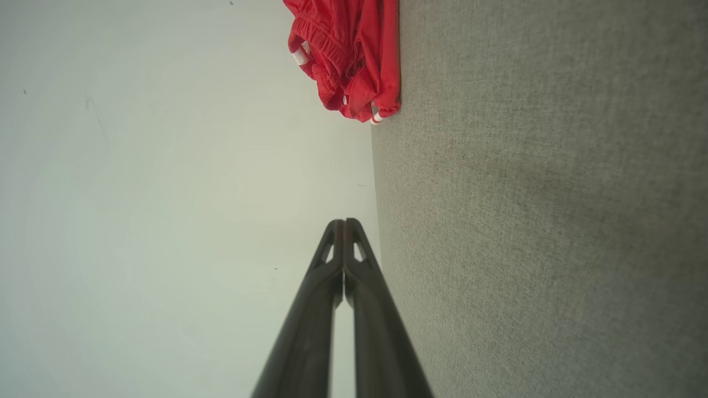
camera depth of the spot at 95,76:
0.452 m
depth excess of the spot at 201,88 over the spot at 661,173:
0.415 m
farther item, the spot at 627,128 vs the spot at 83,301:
the spot at 83,301
